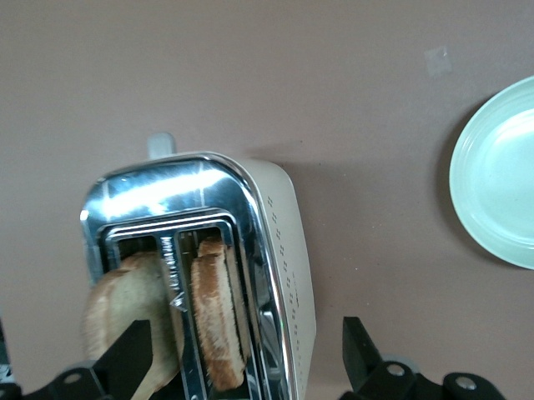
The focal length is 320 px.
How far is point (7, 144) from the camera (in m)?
0.484
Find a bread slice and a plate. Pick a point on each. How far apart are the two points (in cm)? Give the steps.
Bread slice: pixel (210, 283), depth ~ 20.8 cm
Plate: pixel (492, 162), depth ~ 34.1 cm
Difference across the image ~ 29.1 cm
Depth difference = 34.1 - 20.8 = 13.3 cm
Distance = sqrt(difference across the image**2 + depth difference**2) = sqrt(29.1**2 + 13.3**2) = 32.0 cm
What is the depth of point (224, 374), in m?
0.207
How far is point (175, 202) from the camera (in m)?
0.233
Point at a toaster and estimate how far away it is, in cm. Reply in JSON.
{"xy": [168, 203], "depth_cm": 23.4}
